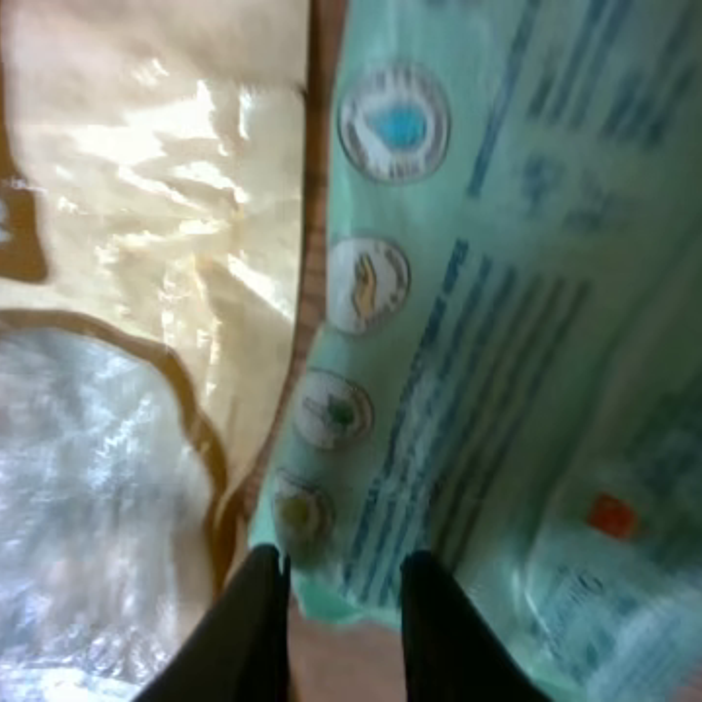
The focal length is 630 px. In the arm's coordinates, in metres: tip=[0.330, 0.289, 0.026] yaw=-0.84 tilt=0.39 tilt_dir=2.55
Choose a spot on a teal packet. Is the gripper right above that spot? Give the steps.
Teal packet: at (634, 324)
Where the gripper would land: (375, 551)
Gap right in the picture ≈ 0.029 m
Gap up in the picture ≈ 0.043 m
Picture right, in the arm's axes = (cos(yaw), sin(yaw)) = (cos(-0.84), sin(-0.84)) = (0.667, -0.745)
Picture up, in the arm's axes = (-sin(yaw), cos(yaw)) = (0.745, 0.667)
Move = gap right × picture right + gap up × picture up = 0.029 × (0.667, -0.745) + 0.043 × (0.745, 0.667) = (0.051, 0.007) m
New position = tip + move = (0.330, 0.289) + (0.051, 0.007) = (0.381, 0.296) m
Length of the move = √(0.051² + 0.007²) = 0.051 m
Lined up (within 0.02 m)? 0.051 ≥ 0.02, so no
